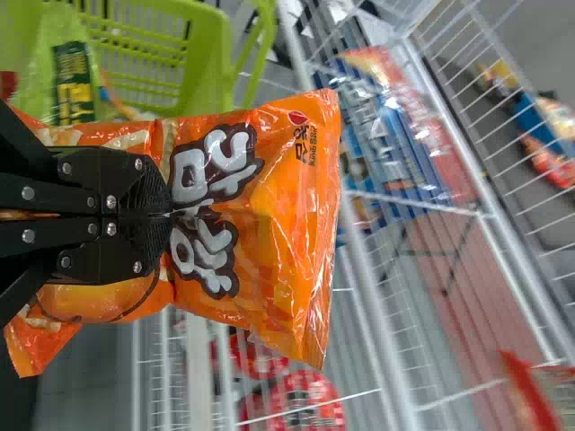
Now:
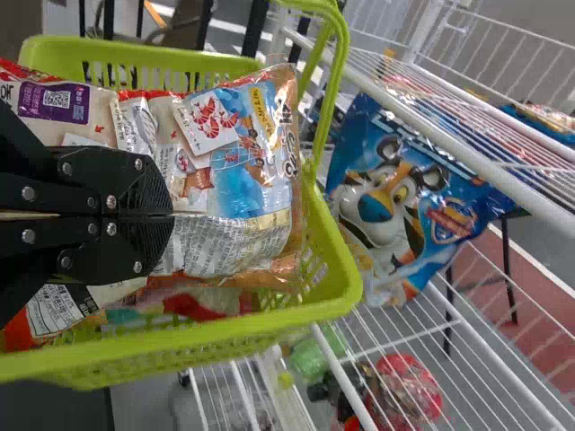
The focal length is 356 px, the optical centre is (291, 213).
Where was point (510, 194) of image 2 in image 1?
[344, 230]
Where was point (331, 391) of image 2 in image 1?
hidden
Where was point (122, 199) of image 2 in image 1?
on the gripper
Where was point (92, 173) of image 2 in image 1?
on the gripper
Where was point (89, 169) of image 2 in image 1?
on the gripper
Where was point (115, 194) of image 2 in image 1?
on the gripper
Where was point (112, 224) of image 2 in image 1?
on the gripper
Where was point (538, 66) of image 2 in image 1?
out of view
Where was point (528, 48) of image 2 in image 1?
out of view
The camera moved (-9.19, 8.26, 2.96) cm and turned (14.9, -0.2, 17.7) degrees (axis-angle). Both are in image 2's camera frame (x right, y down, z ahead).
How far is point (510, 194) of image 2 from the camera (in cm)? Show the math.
Match in image 1: (344, 230)
Lens distortion: small
Corrected for the turn = (344, 230) rotated by (-14.9, 0.2, -17.7) degrees = (365, 306)
Disparity in x = 365 - 510 = -145 px
Pixels from centre = 365 - 291 = 74 px
Depth = (focal length * move right - pixels from centre * move ahead) / disparity = (356 * (-9.19) - 74 * 2.96) / (-145) = (-3271.64 - 219.04) / (-145) = -3490.68 / (-145) = 24.1 cm
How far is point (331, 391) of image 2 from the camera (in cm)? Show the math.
Match in image 1: hidden, so can't triangulate
Depth: about 62.6 cm
